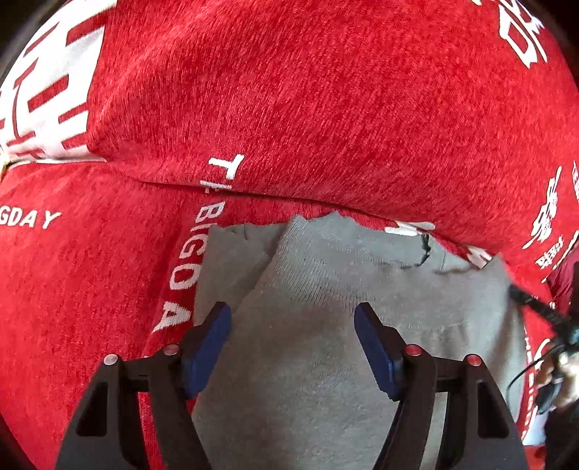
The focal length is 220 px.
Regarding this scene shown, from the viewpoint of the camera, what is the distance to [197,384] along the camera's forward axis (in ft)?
0.229

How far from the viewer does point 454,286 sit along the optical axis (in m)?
0.208

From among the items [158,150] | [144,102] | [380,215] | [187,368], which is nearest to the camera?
[187,368]

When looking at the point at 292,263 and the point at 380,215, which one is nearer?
the point at 292,263

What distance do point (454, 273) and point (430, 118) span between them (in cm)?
18.9

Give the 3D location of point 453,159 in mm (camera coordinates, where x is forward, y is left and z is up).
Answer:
(164, -159, 84)

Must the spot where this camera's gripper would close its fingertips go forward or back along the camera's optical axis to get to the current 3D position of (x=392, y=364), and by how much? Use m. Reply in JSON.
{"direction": "back", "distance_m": 0.059}

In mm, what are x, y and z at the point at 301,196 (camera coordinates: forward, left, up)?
(220, -11, 50)

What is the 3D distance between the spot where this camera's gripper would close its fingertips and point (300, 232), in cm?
7.5

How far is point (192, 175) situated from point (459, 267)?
350 millimetres

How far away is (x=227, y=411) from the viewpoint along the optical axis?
0.098m

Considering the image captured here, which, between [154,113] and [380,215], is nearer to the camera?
[154,113]

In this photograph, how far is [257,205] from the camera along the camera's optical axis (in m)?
0.217

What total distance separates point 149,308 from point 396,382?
6.84 inches

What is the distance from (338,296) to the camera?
16.1 cm

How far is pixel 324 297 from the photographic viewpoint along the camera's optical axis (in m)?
0.158

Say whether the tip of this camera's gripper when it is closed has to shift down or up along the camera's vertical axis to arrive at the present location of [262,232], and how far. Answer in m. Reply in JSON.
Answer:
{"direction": "up", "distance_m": 0.046}

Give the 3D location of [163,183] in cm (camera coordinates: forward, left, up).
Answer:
(21.3, 14.2, 6.9)

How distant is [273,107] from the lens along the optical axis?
0.157m

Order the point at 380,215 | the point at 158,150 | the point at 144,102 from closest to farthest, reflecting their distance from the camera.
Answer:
the point at 144,102 → the point at 158,150 → the point at 380,215

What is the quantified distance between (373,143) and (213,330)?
183 mm

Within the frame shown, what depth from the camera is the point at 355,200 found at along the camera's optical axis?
0.713 ft

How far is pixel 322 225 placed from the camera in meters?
0.210

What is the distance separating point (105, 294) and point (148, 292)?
40mm

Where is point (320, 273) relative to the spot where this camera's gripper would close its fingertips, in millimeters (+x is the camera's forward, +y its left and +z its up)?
(40, -23, 13)

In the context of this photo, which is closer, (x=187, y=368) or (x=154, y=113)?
(x=187, y=368)

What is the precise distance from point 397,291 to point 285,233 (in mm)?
113
